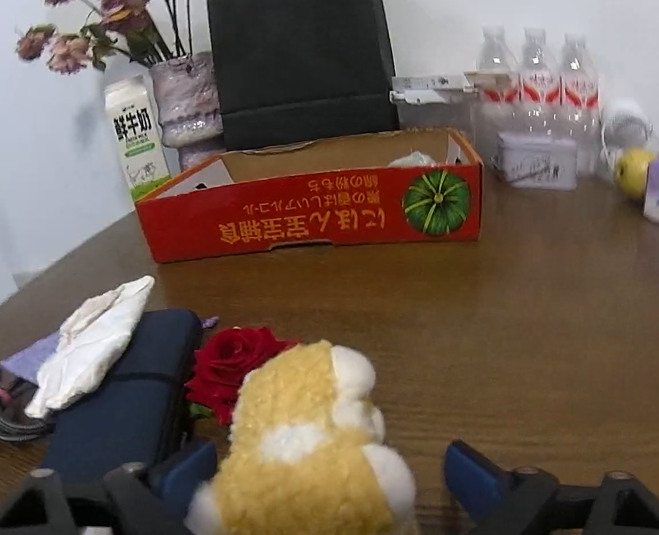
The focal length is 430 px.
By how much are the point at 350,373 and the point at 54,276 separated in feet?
1.697

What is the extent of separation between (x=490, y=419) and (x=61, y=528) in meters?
0.179

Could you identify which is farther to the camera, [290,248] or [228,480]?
[290,248]

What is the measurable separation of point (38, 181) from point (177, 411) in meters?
1.057

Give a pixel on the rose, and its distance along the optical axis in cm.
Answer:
(233,363), 19.0 cm

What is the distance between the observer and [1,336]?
35.4 centimetres

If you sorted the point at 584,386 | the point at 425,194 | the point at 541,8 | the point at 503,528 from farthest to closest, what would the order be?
the point at 541,8 > the point at 425,194 > the point at 584,386 > the point at 503,528

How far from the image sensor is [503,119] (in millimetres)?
553

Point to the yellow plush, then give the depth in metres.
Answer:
(314,449), 0.099 metres

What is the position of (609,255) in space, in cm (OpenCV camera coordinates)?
(24.3, -2.2, 31.6)

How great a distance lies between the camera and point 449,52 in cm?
58.3

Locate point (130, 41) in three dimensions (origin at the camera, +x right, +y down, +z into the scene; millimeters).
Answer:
(-315, -384, 570)

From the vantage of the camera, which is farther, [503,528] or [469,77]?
[469,77]

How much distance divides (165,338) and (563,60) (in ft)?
2.075

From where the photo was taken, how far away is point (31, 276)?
1.098 meters

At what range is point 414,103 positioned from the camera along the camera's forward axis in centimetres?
52.8

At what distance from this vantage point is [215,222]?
0.390 m

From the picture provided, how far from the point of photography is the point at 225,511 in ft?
0.287

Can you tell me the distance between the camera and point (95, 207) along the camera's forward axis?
0.908 metres
